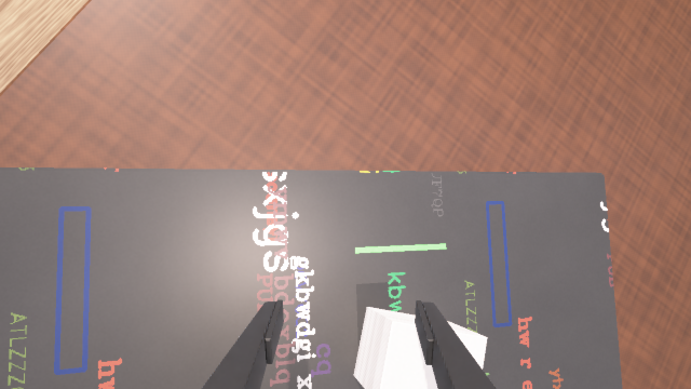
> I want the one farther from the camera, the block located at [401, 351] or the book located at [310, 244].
the book
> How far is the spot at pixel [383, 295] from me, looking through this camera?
14.5 centimetres
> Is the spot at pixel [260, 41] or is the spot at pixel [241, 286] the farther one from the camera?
the spot at pixel [260, 41]
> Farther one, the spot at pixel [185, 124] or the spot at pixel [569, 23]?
the spot at pixel [569, 23]
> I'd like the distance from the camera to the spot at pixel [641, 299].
21.9 centimetres
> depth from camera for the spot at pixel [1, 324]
11.5 centimetres
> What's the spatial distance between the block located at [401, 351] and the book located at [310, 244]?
4.6 centimetres
